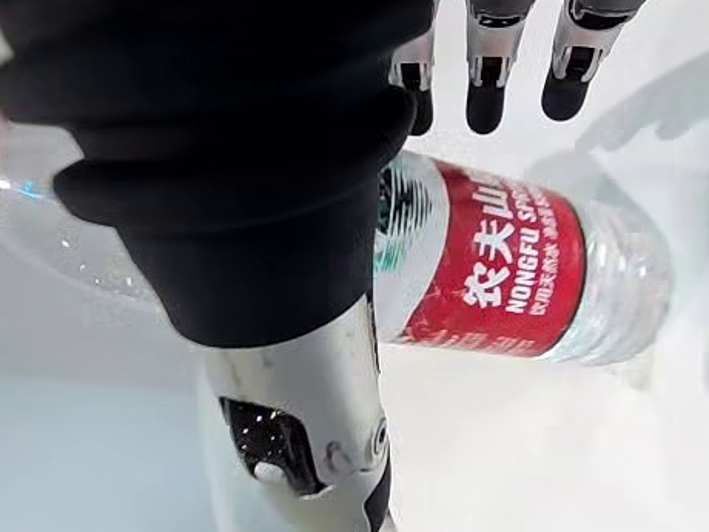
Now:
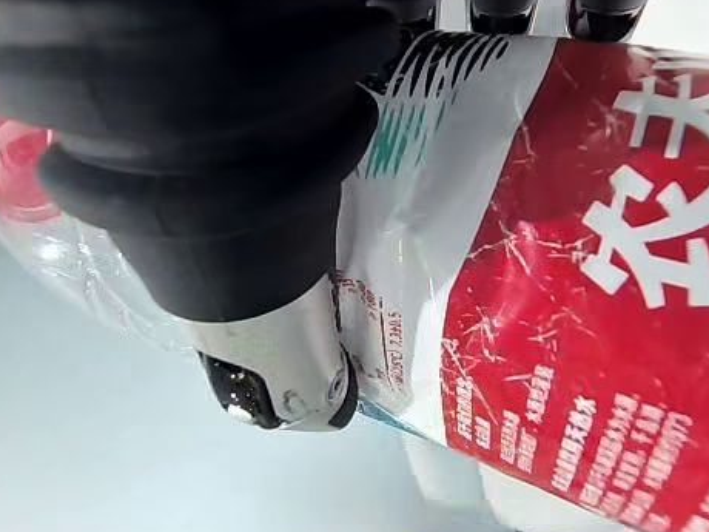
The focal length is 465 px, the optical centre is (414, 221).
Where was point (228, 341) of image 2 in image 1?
on the gripper
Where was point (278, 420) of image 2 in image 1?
on the gripper
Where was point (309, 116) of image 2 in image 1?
on the gripper
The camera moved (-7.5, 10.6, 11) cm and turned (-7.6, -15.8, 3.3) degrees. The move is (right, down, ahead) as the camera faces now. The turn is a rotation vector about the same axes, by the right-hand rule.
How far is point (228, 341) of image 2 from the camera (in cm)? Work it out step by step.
Match in image 1: it moves with the camera, so can't triangulate
Estimated depth: about 7.4 cm
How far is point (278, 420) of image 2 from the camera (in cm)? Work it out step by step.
Match in image 1: it moves with the camera, so can't triangulate
Estimated depth: about 9.1 cm
